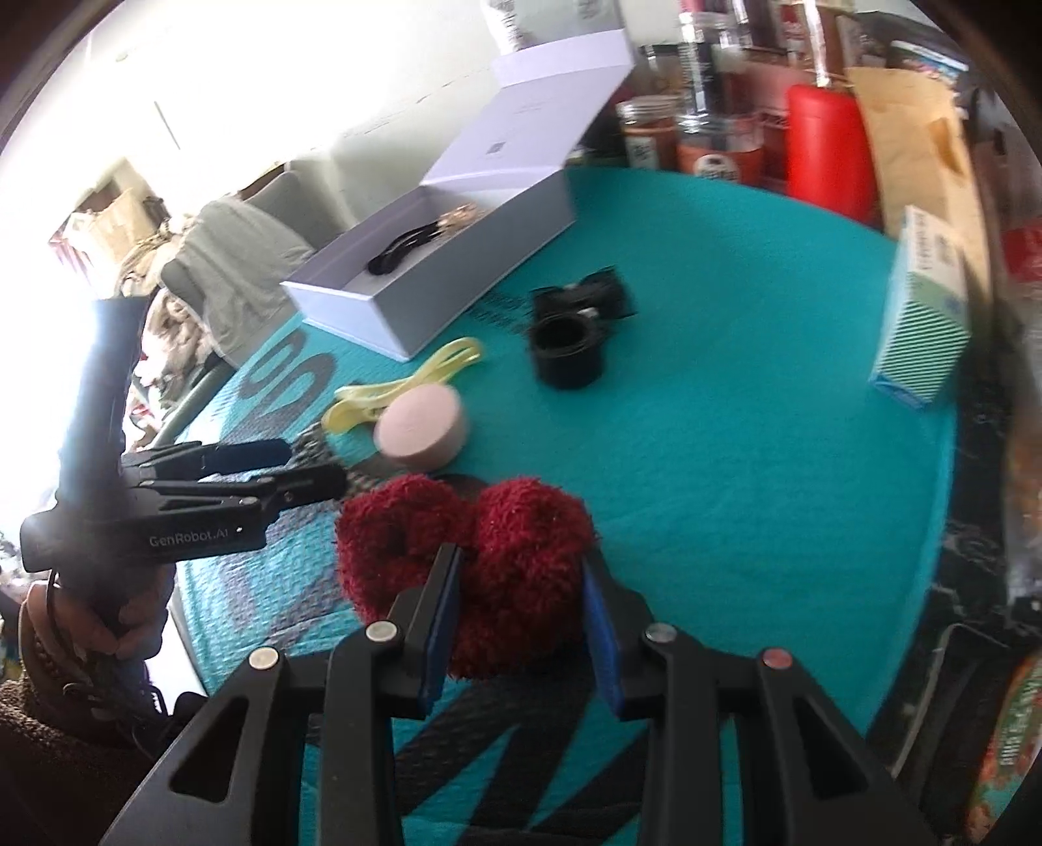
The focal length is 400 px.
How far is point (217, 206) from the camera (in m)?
0.650
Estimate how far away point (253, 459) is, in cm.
21.4
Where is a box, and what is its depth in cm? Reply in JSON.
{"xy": [505, 163], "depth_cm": 35.2}
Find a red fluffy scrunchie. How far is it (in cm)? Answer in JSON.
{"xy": [526, 533], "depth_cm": 11.8}
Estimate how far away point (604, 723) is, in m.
0.119
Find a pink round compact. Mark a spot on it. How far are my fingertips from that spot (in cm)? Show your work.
Where the fingertips would meet: at (520, 557), depth ≈ 12.9 cm
Pink round compact: at (421, 430), depth ≈ 20.5 cm
Ahead = object depth - fingertip depth = 20.5 - 12.9 = 7.6 cm
Right of the fingertips ≈ -5.2 cm
Down from the fingertips ≈ -4.5 cm
Distance = sqrt(ahead^2 + right^2 + down^2) = sqrt(7.6^2 + (-5.2)^2 + (-4.5)^2) = 10.2 cm
